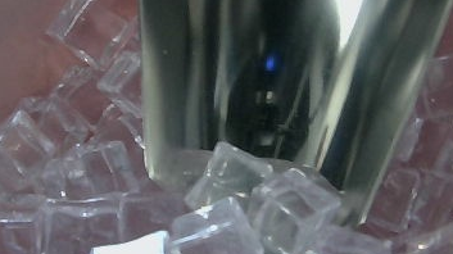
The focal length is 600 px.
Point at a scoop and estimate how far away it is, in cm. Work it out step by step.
Position in the image: (291, 35)
Edge pixels: (143, 72), (425, 67)
Size in pixels = sqrt((425 - 143)^2 + (72 - 67)^2) = 282 px
Real size ≈ 8.5 cm
Depth = focal length * real size / size in pixels = 600 * 8.5 / 282 = 18.1 cm
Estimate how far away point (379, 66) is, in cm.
17.3
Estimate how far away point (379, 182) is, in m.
0.18
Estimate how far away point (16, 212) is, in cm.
20.0
